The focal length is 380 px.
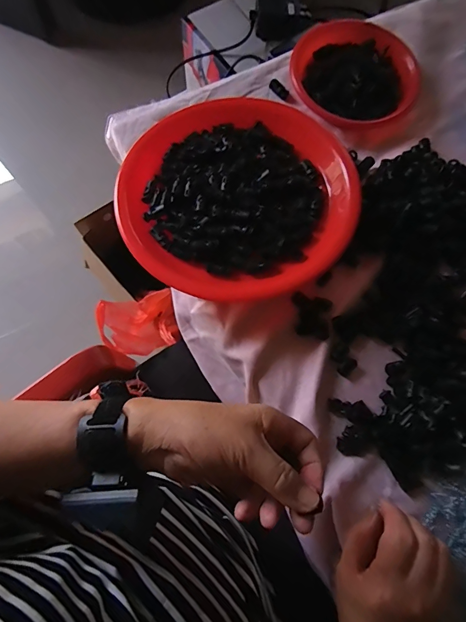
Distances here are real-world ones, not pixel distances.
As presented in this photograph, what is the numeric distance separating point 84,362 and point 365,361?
0.30 meters

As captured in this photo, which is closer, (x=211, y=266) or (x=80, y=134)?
(x=211, y=266)

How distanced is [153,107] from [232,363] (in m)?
0.33

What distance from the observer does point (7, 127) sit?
1.92m

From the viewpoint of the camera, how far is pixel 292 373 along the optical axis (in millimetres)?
392

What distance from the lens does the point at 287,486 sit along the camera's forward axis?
25.9 cm

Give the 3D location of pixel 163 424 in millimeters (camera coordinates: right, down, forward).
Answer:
(-49, 81, 269)

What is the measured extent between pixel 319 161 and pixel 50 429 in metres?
0.39

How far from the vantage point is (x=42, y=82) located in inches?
66.51

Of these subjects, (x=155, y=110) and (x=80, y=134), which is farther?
(x=80, y=134)

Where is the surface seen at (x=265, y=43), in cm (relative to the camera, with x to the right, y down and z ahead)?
(6.0, -49.0, 69.0)

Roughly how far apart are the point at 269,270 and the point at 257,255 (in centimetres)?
2.2

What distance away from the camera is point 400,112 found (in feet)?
1.53

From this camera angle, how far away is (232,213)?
0.40 meters

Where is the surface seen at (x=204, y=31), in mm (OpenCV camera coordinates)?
(-52, -507, 684)

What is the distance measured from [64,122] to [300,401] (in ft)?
7.01

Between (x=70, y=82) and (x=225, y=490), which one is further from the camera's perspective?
(x=70, y=82)

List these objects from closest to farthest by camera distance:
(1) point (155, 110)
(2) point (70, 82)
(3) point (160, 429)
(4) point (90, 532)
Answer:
1. (3) point (160, 429)
2. (4) point (90, 532)
3. (1) point (155, 110)
4. (2) point (70, 82)

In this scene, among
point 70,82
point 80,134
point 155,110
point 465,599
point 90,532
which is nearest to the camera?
point 90,532

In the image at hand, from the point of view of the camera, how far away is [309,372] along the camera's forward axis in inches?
15.29

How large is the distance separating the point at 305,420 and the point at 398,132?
370 millimetres

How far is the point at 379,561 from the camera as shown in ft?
1.00

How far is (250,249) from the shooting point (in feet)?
1.31
